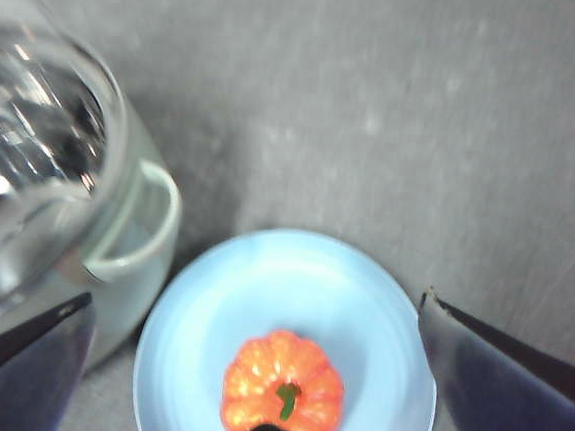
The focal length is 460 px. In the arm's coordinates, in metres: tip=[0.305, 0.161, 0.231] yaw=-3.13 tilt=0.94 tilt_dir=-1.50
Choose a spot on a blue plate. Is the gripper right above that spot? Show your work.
Blue plate: pixel (302, 283)
Spot straight below the gripper: (276, 409)
Error right in the image ~ 0.020 m
Error up in the image ~ 0.097 m
Image right, in the arm's axes = (cos(yaw), sin(yaw)) = (cos(-3.13), sin(-3.13)) = (-1.000, -0.012)
Image up, in the arm's axes = (-sin(yaw), cos(yaw)) = (0.012, -1.000)
Move = error right * image right + error up * image up = 0.020 * (-1.000, -0.012) + 0.097 * (0.012, -1.000) = (-0.019, -0.097) m
New position = tip + move = (0.305, 0.161) + (-0.019, -0.097) = (0.286, 0.064) m
Distance to move = sqrt((-0.019)**2 + (-0.097)**2) = 0.099 m
Lined up (within 0.02 m)? 0.099 >= 0.02, so no
